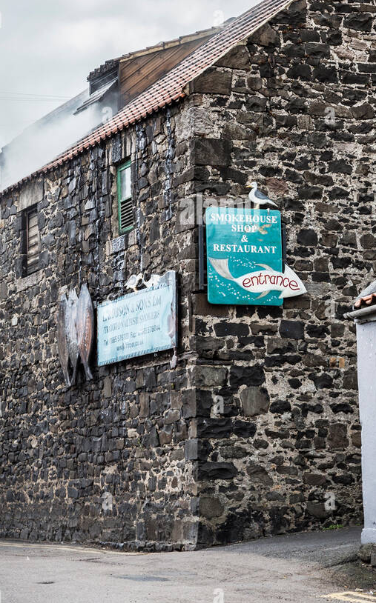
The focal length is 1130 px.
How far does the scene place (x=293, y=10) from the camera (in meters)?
16.0

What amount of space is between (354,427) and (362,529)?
1.86m

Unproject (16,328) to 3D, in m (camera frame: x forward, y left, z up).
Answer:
(20.91, 3.16, -0.50)

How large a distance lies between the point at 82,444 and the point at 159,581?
244 inches

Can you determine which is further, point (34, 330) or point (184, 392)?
point (34, 330)

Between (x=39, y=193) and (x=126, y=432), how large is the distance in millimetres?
5526

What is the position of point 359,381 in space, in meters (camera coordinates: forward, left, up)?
(12.50, -1.90, -0.89)

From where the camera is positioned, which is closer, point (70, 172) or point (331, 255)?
point (331, 255)

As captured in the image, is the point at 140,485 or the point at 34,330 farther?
the point at 34,330

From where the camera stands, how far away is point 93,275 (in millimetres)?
17956

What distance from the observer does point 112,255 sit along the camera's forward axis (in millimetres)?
17401

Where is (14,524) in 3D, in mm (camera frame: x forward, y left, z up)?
(20371, 3089, -3964)

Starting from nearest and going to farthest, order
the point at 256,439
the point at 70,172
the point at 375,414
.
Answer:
the point at 375,414 < the point at 256,439 < the point at 70,172

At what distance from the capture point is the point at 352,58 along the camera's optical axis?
1619cm

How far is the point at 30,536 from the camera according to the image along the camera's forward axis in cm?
1966

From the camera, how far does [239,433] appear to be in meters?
14.9

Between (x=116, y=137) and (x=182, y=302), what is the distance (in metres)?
3.56

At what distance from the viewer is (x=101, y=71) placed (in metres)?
23.3

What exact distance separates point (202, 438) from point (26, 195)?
7.72 metres

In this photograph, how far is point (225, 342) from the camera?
1497 centimetres

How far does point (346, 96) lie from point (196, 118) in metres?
2.40

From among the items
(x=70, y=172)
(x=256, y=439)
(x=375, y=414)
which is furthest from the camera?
(x=70, y=172)

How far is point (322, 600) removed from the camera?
10.6m
